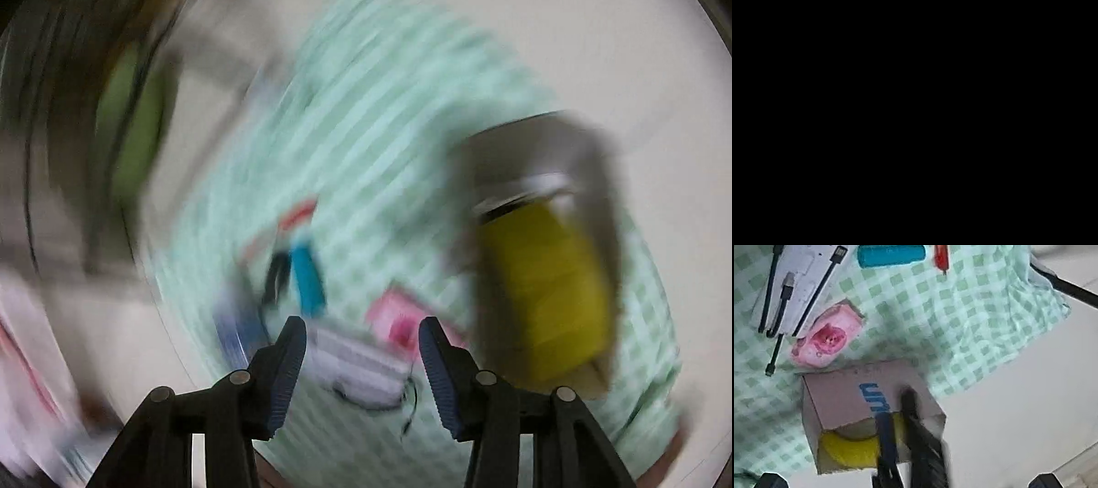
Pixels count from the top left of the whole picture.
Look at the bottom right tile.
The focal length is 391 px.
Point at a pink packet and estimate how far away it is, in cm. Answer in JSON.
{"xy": [827, 335], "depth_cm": 39.9}
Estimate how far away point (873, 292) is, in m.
0.408
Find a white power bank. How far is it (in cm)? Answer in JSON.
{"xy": [815, 254], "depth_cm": 33.5}
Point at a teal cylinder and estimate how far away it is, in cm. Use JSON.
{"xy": [891, 256], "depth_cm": 37.4}
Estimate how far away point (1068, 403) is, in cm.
83.8
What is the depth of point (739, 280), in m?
0.331
